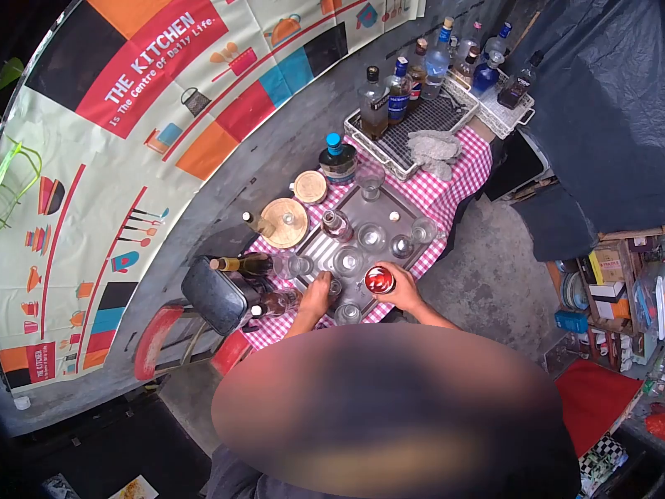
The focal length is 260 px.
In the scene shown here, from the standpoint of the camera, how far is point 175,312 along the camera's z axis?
2.402 feet

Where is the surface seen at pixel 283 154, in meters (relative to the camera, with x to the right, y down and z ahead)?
(-0.136, -0.253, 0.646)

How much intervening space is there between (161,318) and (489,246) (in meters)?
1.776

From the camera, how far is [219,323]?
593 mm

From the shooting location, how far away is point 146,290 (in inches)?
22.34

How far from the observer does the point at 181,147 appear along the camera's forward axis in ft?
1.197

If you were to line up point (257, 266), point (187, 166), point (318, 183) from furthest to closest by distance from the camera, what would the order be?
1. point (318, 183)
2. point (257, 266)
3. point (187, 166)

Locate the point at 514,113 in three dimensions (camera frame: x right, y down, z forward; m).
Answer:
(0.725, -0.549, 0.725)

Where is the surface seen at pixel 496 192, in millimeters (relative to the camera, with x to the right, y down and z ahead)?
(1012, -353, 1326)

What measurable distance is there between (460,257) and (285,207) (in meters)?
1.178

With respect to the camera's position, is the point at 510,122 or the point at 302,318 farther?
the point at 510,122

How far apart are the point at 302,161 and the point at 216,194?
0.307 meters

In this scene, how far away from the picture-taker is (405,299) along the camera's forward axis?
617mm

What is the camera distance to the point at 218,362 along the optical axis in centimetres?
113.7

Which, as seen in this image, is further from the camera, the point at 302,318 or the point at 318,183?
the point at 318,183

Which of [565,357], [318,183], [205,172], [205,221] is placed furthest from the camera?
[565,357]

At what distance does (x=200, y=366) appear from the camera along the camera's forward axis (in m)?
1.550

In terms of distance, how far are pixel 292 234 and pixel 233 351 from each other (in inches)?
28.92

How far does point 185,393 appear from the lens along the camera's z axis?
1.560 m

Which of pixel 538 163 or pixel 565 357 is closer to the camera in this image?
pixel 538 163

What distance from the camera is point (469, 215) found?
4.765ft

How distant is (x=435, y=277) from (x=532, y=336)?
96.1 centimetres

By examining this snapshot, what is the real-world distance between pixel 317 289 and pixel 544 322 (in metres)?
1.805
